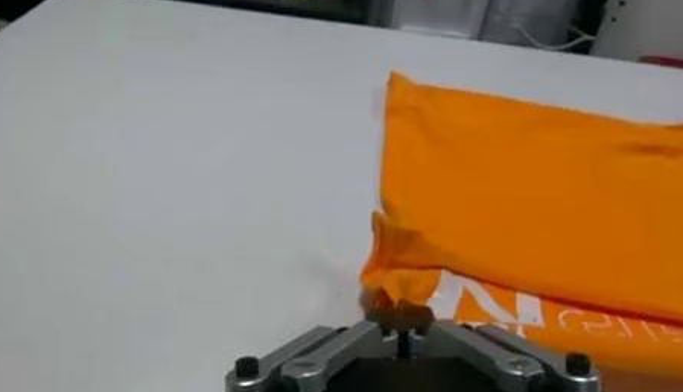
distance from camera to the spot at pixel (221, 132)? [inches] 15.4 inches.
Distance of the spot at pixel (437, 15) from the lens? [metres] Maybe 1.573 metres.
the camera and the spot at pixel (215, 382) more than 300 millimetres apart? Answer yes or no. No
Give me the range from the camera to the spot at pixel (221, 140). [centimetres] 38.5 centimetres, roughly.
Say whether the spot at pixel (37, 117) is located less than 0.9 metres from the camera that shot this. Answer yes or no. Yes
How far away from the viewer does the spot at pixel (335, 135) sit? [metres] The spot at pixel (335, 135) sits about 0.408 metres away.
